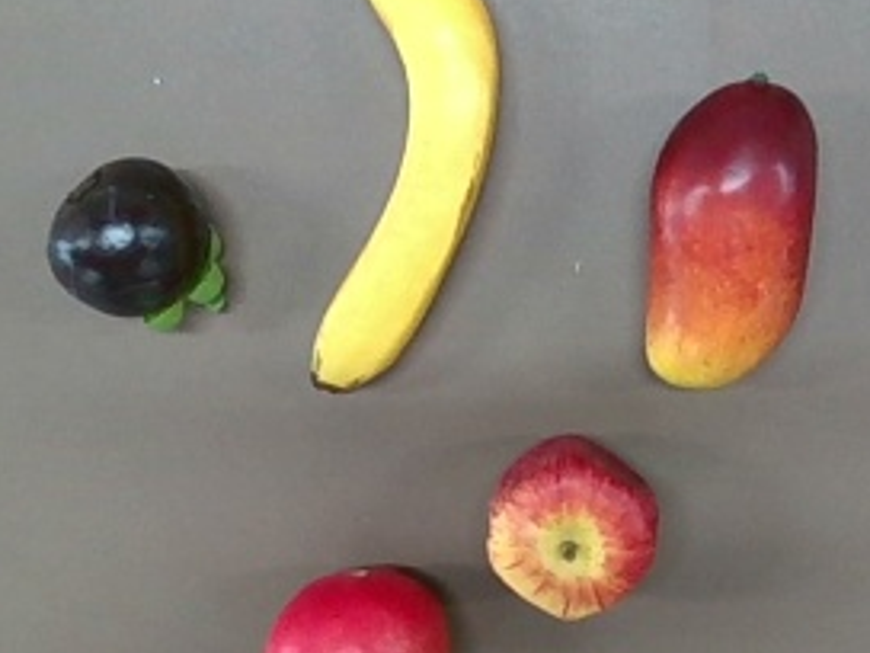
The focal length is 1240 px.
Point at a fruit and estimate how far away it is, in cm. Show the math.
Position in the image: (734, 177)
Edges: (728, 384), (736, 83)
Apparent span = sqrt((736 - 728)^2 + (384 - 83)^2) = 301 px
Physical span: about 11.4 cm
Distance = focal length * physical span / apparent span = 1240 * 11.4 / 301 = 47.0 cm
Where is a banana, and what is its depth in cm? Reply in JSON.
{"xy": [430, 8], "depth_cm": 46.9}
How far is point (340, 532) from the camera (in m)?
0.544
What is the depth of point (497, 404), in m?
0.530
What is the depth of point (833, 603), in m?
0.542
